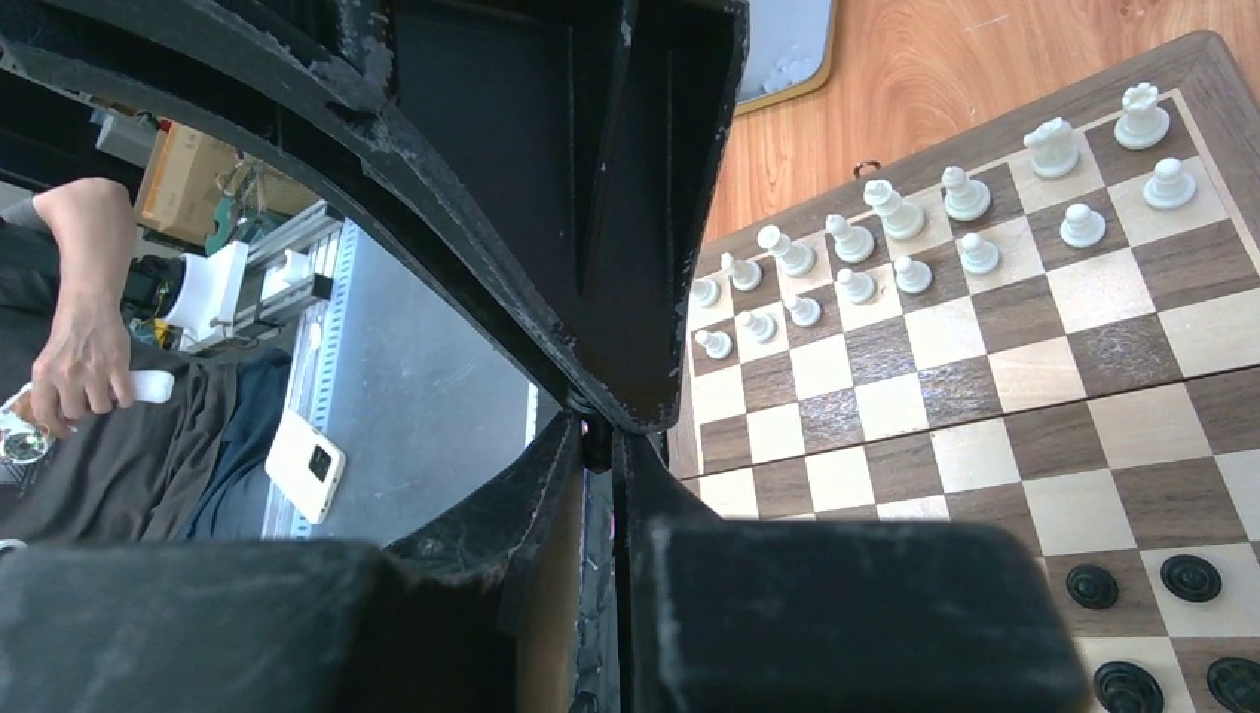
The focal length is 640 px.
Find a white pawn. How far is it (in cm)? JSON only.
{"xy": [1170, 184], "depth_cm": 24.3}
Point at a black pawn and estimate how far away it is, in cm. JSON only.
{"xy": [1187, 572], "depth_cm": 22.1}
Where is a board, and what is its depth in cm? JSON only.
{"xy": [1025, 400], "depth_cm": 27.0}
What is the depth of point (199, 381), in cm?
103.6
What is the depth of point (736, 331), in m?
0.373
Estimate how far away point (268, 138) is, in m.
0.103
